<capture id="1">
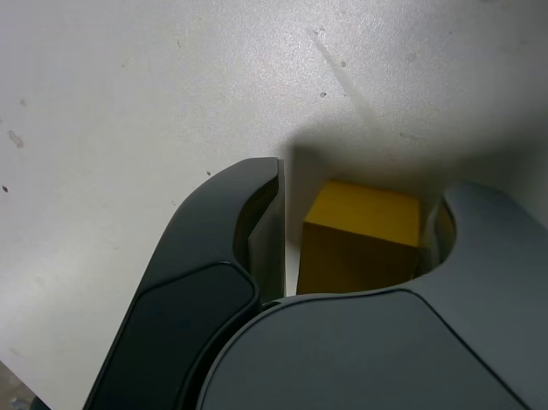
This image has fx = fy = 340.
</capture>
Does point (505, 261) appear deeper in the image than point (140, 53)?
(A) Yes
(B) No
(B)
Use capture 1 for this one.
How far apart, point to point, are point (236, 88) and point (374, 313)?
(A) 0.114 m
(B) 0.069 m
(A)
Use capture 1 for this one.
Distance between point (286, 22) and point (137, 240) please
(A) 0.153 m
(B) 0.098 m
(A)
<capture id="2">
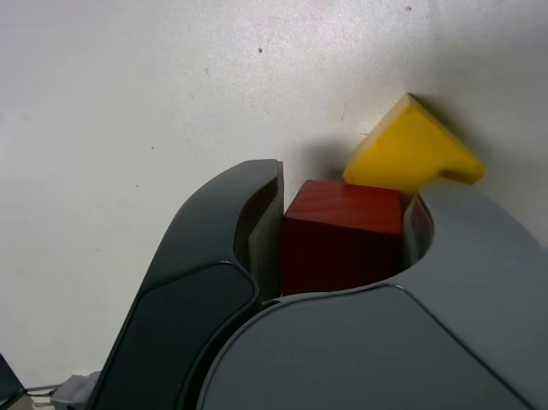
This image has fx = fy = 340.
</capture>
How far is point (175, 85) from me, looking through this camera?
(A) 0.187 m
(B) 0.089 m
(A)
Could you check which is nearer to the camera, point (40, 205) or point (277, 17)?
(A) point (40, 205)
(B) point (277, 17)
(B)
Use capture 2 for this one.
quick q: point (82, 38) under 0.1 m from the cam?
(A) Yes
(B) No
(B)
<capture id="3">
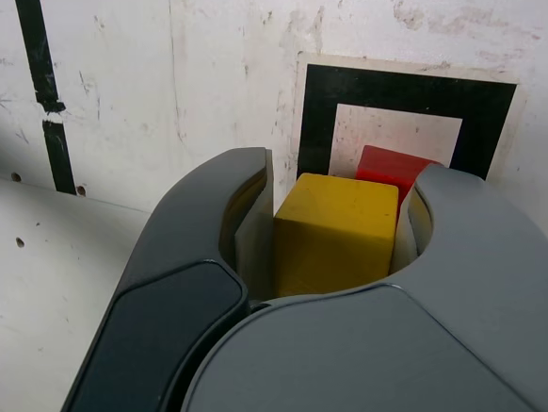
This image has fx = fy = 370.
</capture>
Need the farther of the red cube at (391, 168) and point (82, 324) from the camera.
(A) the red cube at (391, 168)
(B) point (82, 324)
(B)
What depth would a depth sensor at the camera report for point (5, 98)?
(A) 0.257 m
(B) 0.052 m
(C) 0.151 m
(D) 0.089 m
(A)
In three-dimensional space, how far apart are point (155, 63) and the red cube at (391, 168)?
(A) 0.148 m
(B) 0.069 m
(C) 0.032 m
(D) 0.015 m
(A)
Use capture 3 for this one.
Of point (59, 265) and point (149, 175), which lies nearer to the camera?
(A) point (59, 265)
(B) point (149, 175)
(B)
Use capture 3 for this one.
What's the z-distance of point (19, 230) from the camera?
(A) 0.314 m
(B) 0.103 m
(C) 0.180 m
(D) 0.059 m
(A)
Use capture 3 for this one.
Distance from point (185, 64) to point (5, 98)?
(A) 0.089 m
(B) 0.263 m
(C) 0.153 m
(C)
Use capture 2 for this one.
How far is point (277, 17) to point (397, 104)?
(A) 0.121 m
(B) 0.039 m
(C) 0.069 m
(C)
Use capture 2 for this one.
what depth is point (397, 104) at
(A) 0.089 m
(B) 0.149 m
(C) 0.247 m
(B)
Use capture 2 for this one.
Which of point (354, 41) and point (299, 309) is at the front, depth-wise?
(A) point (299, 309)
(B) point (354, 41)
(A)
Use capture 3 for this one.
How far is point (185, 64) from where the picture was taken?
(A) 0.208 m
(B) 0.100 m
(A)
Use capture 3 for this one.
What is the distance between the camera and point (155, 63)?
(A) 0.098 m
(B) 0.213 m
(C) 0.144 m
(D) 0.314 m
(B)
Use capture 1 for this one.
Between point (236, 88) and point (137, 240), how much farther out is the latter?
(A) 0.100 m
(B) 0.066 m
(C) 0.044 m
(B)
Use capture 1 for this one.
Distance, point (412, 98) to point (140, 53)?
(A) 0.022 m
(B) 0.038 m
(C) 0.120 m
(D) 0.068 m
(C)
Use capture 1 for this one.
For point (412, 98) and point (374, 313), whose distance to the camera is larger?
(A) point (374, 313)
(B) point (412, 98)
(B)
